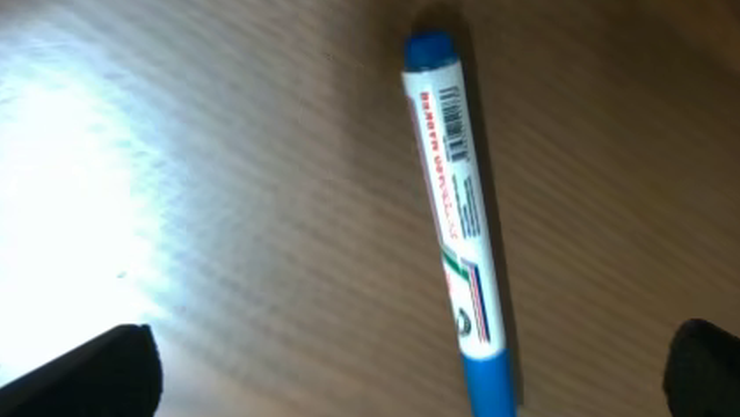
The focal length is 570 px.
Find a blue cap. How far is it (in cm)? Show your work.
Location: (429, 50)
Edge pixels: (405, 51), (456, 51)
Size in the image = 456 - 405 = 51 px
Physical size ≈ 1.4 cm
Depth = focal length × physical size / size in the image = 570 × 1.4 / 51 = 15.6 cm
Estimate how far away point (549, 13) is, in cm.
16.4
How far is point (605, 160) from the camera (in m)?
0.18
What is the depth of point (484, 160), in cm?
17.5
